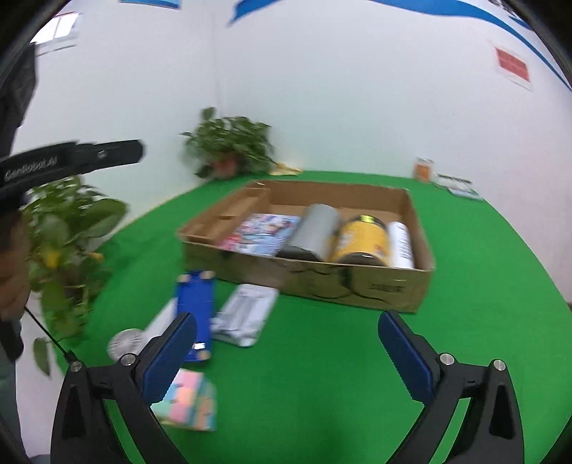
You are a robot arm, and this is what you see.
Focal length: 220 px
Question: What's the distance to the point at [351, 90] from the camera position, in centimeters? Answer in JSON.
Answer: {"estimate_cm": 82.4}

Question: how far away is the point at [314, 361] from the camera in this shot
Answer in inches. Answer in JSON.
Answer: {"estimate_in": 9.7}

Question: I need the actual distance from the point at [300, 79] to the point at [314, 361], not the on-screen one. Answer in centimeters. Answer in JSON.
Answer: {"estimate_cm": 114.9}

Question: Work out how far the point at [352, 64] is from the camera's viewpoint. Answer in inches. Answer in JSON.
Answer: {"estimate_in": 29.1}

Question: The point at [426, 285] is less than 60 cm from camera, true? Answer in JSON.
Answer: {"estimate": true}

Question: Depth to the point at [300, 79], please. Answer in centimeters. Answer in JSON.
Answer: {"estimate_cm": 85.7}

